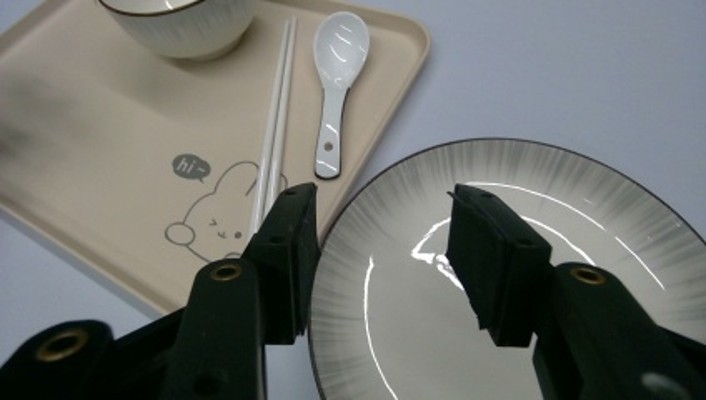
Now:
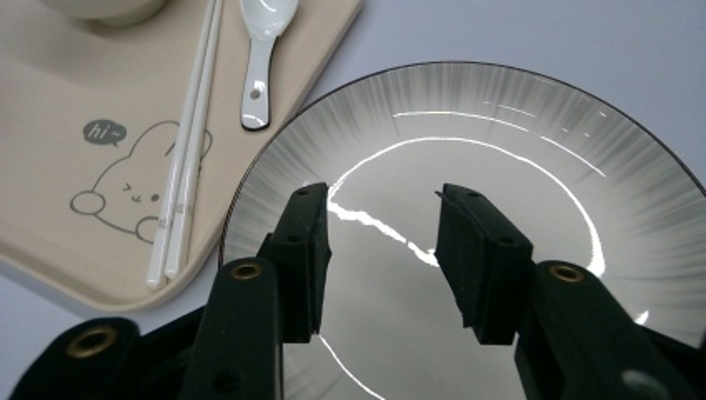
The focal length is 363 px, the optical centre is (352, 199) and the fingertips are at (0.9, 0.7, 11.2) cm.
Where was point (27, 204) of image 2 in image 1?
[129, 229]
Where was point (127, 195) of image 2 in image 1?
[213, 230]
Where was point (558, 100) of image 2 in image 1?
[610, 186]
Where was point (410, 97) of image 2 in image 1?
[472, 168]
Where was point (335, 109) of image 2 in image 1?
[405, 174]
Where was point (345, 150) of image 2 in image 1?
[411, 211]
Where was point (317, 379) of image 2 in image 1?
out of view
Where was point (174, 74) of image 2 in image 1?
[251, 114]
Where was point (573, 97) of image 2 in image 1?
[625, 185]
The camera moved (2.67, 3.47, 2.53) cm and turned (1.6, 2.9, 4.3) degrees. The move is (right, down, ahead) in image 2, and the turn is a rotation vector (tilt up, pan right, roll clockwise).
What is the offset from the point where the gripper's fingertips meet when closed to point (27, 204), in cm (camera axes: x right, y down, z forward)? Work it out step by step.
Same point in image 1: (129, 229)
Lens distortion: small
With the camera's turn undone = (129, 229) rotated by (-1.6, -2.9, -4.3) degrees = (105, 258)
Disparity in x = 105 − 27 = 78 px
Pixels from centre = 105 − 352 = -247 px
Depth = (focal length × move right − pixels from centre × move ahead) / disparity = (363 × 2.67 − (-247) × 2.53) / 78 = (969.21 − (-624.91)) / 78 = 1594.12 / 78 = 20.4 cm
Right of the camera ≈ -18.4 cm
Down from the camera ≈ 0.2 cm
From the fingertips = (right, down, depth) − fingertips = (-18.4, 0.2, 20.4) − (0.9, 0.7, 11.2) = (-19.3, -0.5, 9.2) cm
Between the fingers? no
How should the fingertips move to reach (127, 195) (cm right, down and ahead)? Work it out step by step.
Same point in image 1: (213, 230)
Lens distortion: small
With the camera's turn undone = (213, 230) rotated by (-1.6, -2.9, -4.3) degrees = (194, 252)
Disparity in x = 194 − 127 = 67 px
Pixels from centre = 194 − 352 = -158 px
Depth = (focal length × move right − pixels from centre × move ahead) / disparity = (363 × 2.67 − (-158) × 2.53) / 67 = (969.21 − (-399.74)) / 67 = 1368.95 / 67 = 20.4 cm
Right of the camera ≈ -12.8 cm
Down from the camera ≈ -0.2 cm
From the fingertips = (right, down, depth) − fingertips = (-12.8, -0.2, 20.4) − (0.9, 0.7, 11.2) = (-13.7, -0.9, 9.2) cm
Between the fingers? no
